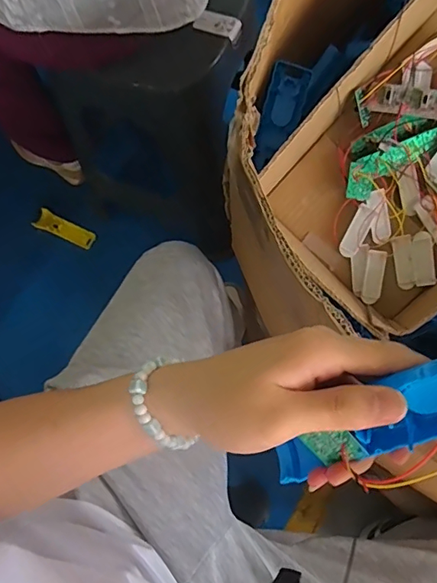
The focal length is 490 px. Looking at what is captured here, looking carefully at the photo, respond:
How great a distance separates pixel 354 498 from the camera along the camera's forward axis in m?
0.97

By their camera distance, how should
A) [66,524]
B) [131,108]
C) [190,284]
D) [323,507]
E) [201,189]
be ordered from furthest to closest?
[201,189]
[323,507]
[131,108]
[190,284]
[66,524]

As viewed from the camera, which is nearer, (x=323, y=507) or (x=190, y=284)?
(x=190, y=284)

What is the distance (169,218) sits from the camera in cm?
120.4

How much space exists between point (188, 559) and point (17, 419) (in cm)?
21.2

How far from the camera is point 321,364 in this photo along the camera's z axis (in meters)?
0.23

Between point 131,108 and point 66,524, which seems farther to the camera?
point 131,108

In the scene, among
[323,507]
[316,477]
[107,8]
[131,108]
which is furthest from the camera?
[323,507]

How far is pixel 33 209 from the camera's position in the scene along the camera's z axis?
1.30 m

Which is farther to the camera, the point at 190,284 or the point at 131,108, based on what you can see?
the point at 131,108

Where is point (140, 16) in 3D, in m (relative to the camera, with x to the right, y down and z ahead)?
(-0.097, -0.352, 0.687)

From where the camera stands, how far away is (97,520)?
0.43 meters

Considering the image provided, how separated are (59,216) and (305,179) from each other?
873 millimetres

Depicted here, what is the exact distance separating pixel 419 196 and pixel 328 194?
9.5 centimetres

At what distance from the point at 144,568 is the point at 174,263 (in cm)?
35.0

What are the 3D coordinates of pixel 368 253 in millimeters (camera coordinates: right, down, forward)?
(163, -40, 526)

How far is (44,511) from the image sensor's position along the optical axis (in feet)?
1.42

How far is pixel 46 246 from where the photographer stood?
1284 millimetres

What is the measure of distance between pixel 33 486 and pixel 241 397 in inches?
7.49

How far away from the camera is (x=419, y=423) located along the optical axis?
23.5 centimetres

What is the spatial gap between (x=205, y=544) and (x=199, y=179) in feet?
2.79

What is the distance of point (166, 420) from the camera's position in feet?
0.92

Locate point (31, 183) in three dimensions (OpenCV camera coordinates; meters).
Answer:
(-0.463, -0.263, 1.310)
